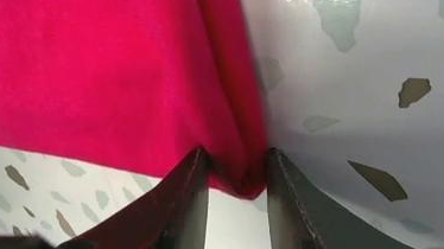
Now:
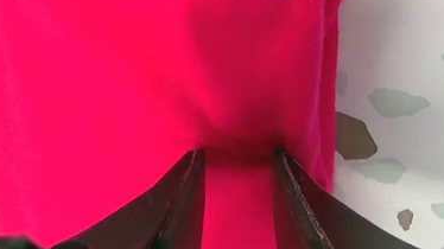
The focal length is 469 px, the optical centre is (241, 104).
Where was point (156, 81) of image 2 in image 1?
out of view
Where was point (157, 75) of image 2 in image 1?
out of view
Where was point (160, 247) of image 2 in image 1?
on the gripper
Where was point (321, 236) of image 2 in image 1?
on the gripper
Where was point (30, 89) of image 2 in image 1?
out of view
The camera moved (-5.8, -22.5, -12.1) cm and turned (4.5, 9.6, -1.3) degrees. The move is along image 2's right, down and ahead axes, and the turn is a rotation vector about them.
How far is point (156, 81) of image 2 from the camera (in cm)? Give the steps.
Same point in image 1: out of view, so can't triangulate
Depth by eye ≈ 14.8 cm
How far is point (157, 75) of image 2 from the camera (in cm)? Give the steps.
Same point in image 1: out of view, so can't triangulate
Depth by eye ≈ 14.7 cm
